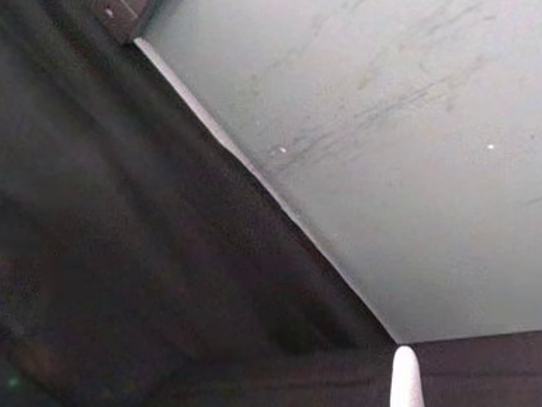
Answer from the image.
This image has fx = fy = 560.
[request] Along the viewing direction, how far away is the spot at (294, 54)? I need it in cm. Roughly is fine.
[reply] 79 centimeters
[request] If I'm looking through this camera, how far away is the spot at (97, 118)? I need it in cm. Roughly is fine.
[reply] 96 centimeters
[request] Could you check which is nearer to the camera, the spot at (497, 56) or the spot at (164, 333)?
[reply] the spot at (497, 56)
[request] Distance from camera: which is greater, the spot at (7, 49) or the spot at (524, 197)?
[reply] the spot at (7, 49)
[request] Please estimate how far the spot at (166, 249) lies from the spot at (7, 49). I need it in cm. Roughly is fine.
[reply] 41 centimeters
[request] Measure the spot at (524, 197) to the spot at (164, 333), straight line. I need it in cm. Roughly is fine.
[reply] 64 centimeters
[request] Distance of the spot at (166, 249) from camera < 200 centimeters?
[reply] yes
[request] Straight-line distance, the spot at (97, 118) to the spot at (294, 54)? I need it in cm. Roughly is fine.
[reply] 37 centimeters
